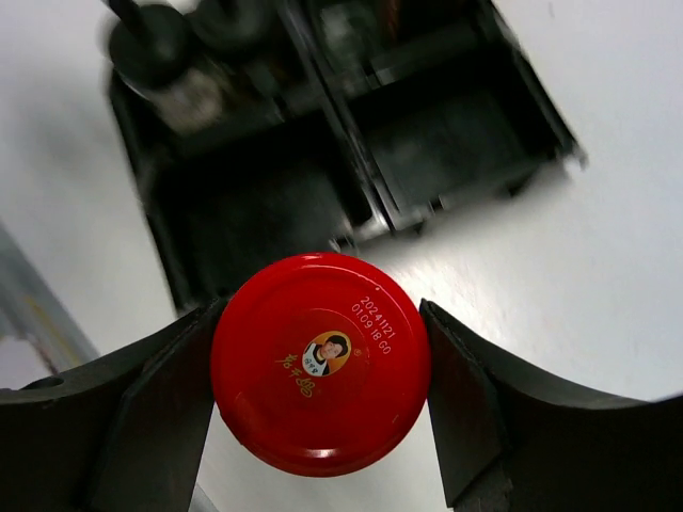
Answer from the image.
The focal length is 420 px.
the black tray seen at 363,208 z distance from camera (cm): 32.0
camera depth of the red-lidded jar seen at 321,362 (cm): 12.1
proximity winner the spot at 535,388 vs the spot at 480,19: spot at 535,388
